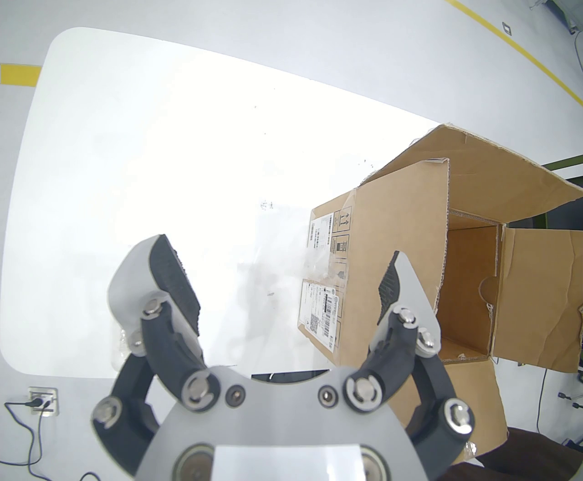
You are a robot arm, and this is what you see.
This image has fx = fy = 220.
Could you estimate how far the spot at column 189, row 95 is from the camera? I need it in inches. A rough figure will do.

15 inches

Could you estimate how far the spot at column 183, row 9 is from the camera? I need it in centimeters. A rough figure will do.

95 centimeters

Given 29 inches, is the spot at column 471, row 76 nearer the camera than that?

No

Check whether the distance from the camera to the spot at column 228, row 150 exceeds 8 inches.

Yes

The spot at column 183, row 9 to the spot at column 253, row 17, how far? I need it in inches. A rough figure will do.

13 inches

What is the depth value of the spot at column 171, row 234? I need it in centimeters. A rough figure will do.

37 centimeters

